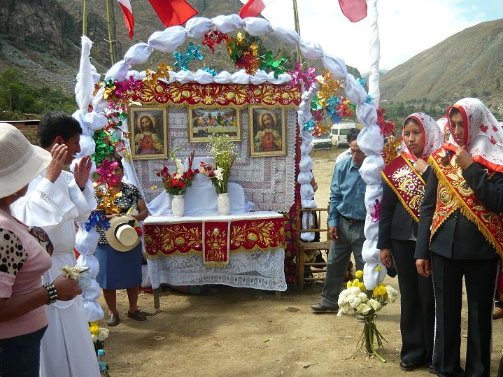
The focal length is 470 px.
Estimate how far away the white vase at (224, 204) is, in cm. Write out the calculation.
Edge pixels: (223, 193), (223, 215)
Real size: about 29.1 cm
Size in the image = 215 - 193 = 22 px
Depth = focal length * real size / size in the image = 470 * 29.1 / 22 = 621.7 cm
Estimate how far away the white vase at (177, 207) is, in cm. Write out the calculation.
Edge pixels: (177, 195), (177, 217)
Real size: about 27.9 cm
Size in the image = 217 - 195 = 22 px
Depth = focal length * real size / size in the image = 470 * 27.9 / 22 = 596.0 cm
